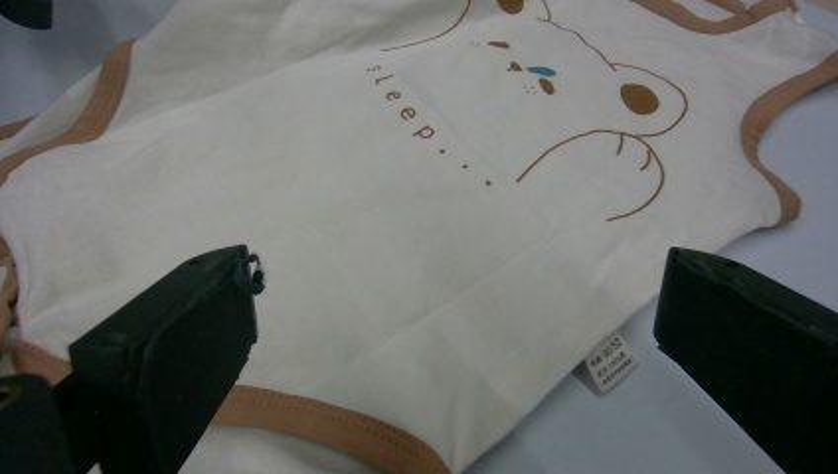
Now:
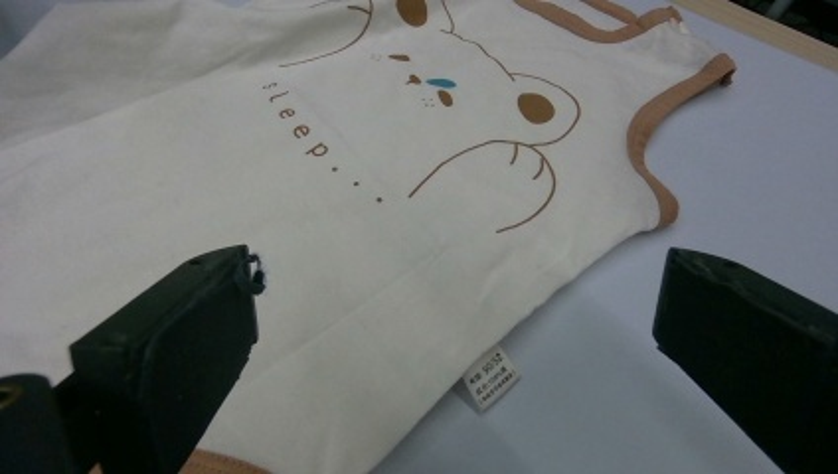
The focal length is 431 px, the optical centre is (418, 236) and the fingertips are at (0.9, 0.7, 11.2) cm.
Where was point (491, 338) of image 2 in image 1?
[609, 324]
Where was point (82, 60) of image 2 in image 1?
[207, 40]
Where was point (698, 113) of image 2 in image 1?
[819, 108]
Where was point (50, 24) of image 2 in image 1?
[183, 7]
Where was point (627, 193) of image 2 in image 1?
[744, 188]
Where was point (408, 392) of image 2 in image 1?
[529, 369]
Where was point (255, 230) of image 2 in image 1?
[371, 206]
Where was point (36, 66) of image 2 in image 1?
[169, 45]
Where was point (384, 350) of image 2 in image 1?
[503, 328]
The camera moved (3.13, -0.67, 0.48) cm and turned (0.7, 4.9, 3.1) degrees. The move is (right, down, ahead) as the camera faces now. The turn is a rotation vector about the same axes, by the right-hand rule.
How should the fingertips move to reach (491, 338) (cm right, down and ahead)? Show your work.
Match in image 1: (609, 324)
Lens distortion: small
Corrected for the turn = (609, 324) rotated by (-0.7, -4.9, -3.1) degrees = (571, 317)
Shift in x = 571 - 491 = 80 px
Pixels from centre = 571 - 418 = 153 px
Depth = (focal length * move right - pixels from centre * move ahead) / shift = (431 * 3.13 - 153 * 0.48) / 80 = (1349.03 - 73.44) / 80 = 1275.59 / 80 = 15.9 cm
Right of the camera = (x - centre x) * depth / focal length = (491 - 418) * 15.9 / 431 = 2.7 cm
Down from the camera = (y - centre y) * depth / focal length = (338 - 236) * 15.9 / 431 = 3.8 cm
Offset = (right, down, depth) - fingertips = (2.7, 3.8, 15.9) - (0.9, 0.7, 11.2) = (1.8, 3.1, 4.7) cm
Would closing now pinch that exact spot? no
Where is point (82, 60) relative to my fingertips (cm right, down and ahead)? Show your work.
Match in image 1: (207, 40)
Lens distortion: small
Corrected for the turn = (207, 40) rotated by (-0.7, -4.9, -3.1) degrees = (150, 50)
Shift in x = 150 - 82 = 68 px
Pixels from centre = 150 - 418 = -268 px
Depth = (focal length * move right - pixels from centre * move ahead) / shift = (431 * 3.13 - (-268) * 0.48) / 68 = (1349.03 - (-128.64)) / 68 = 1477.67 / 68 = 21.7 cm
Right of the camera ~ -17.1 cm
Down from the camera ~ -9.0 cm
Offset = (right, down, depth) - fingertips = (-17.1, -9.0, 21.7) - (0.9, 0.7, 11.2) = (-18.0, -9.7, 10.5) cm
Would closing now pinch that exact spot? no
